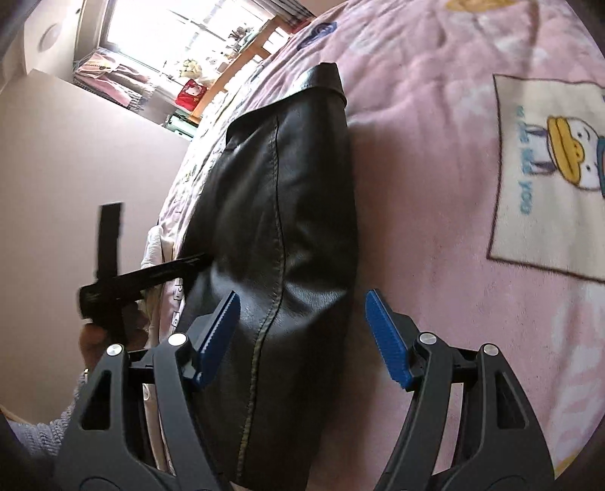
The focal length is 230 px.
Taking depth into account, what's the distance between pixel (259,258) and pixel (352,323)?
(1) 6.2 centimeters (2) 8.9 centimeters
2
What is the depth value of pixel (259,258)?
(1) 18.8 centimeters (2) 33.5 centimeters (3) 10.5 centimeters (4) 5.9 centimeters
1
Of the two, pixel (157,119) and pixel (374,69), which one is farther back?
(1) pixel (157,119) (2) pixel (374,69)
1
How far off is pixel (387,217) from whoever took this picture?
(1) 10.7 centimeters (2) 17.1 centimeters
2
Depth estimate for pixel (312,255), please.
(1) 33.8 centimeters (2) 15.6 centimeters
2
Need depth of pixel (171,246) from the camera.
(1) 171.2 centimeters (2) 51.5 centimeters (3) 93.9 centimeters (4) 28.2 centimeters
2
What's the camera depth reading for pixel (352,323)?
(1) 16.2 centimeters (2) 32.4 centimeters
1
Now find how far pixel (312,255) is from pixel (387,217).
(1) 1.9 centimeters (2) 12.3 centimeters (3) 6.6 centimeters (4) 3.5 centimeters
3
